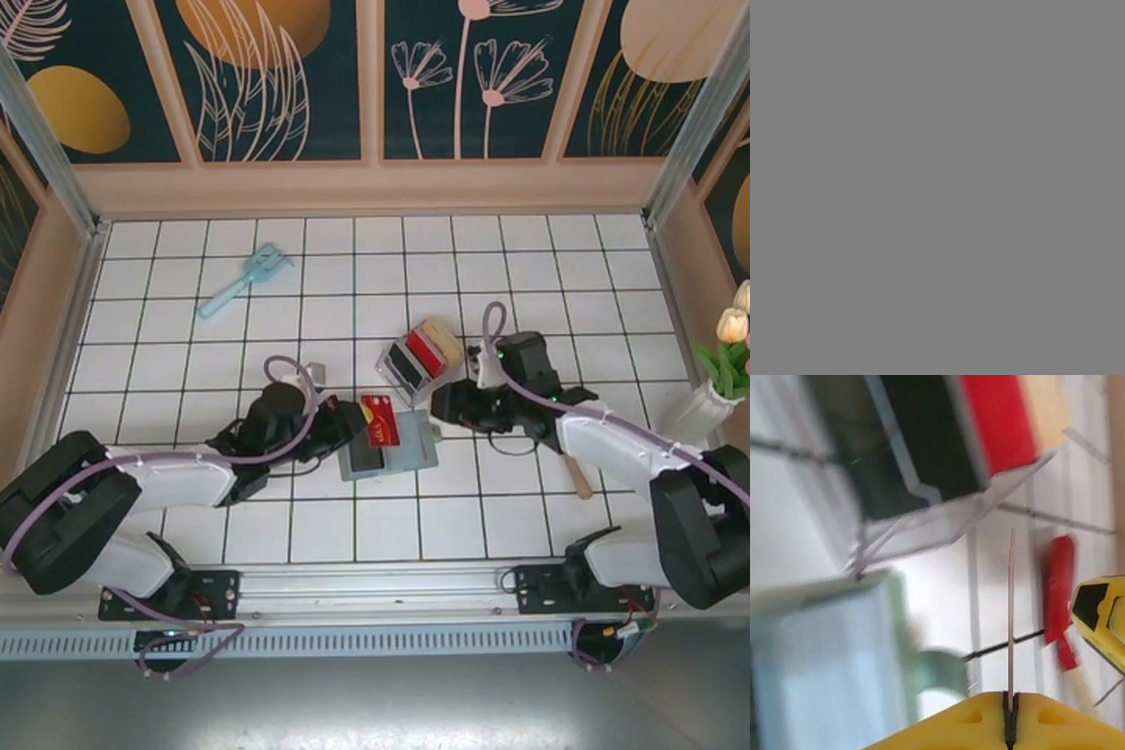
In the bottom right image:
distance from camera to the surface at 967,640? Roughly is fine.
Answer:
29 cm.
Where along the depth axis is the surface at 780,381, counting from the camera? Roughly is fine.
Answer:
18 cm.
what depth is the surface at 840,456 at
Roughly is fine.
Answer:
20 cm.
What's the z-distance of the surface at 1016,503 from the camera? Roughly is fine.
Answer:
36 cm.
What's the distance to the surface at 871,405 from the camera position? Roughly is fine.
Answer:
18 cm.
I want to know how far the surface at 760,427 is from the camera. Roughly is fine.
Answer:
18 cm.
